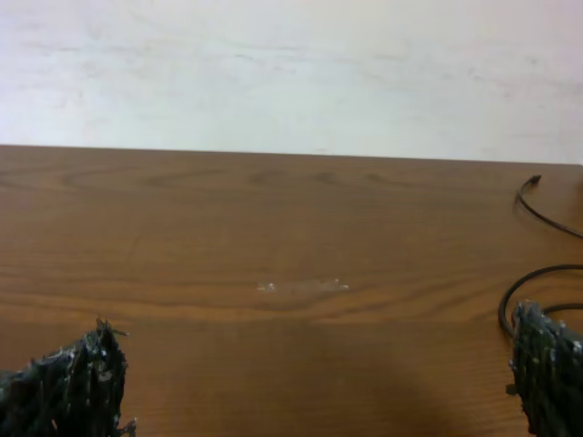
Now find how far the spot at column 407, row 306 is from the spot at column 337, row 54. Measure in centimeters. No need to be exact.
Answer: About 37 centimeters.
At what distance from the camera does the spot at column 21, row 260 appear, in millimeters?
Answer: About 376 millimeters from the camera.
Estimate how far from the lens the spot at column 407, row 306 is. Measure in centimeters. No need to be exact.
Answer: Estimated at 35 centimeters.
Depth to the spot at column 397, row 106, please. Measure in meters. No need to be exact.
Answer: 0.60 meters or so.
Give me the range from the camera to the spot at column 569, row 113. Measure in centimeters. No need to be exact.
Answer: Around 62 centimeters.
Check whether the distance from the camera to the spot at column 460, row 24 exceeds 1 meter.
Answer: No
